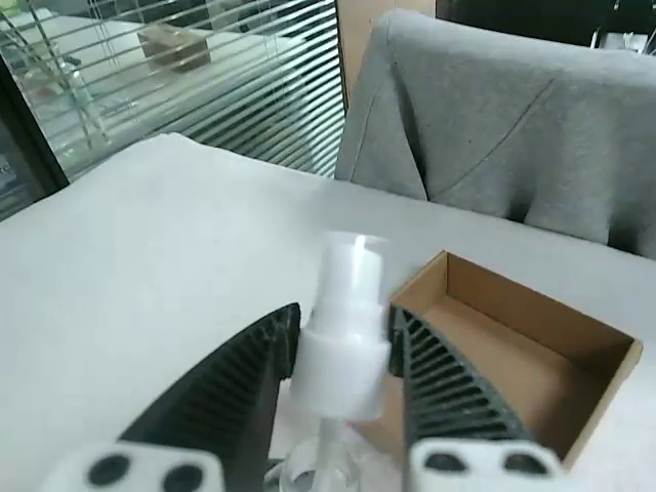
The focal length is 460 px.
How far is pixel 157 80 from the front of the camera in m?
0.737

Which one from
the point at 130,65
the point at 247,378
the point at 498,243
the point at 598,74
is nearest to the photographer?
the point at 247,378

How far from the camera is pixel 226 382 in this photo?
97mm

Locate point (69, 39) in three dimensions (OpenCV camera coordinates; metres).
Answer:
(-0.359, -0.275, 0.615)

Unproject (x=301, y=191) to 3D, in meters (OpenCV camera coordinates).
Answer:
(-0.044, -0.066, 0.556)

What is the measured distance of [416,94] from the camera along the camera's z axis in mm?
436

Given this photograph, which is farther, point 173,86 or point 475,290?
point 173,86

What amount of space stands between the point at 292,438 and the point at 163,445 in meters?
0.265

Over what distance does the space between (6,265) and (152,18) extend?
41.4cm

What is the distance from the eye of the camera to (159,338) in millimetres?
406

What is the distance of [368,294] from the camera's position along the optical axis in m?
0.125

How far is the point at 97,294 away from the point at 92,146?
338 millimetres

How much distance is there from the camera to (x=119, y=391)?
370 millimetres

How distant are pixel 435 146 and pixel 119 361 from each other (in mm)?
349

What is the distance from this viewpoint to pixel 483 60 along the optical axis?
1.242ft

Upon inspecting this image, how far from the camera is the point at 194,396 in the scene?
92 millimetres

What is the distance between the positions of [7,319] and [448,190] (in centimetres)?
44.8

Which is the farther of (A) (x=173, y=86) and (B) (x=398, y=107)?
(A) (x=173, y=86)

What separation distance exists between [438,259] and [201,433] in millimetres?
300

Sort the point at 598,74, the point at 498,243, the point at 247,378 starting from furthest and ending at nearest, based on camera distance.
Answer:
the point at 498,243
the point at 598,74
the point at 247,378

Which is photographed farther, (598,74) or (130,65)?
(130,65)

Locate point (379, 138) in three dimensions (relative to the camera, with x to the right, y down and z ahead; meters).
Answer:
(0.044, -0.115, 0.493)

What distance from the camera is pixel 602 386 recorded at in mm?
323
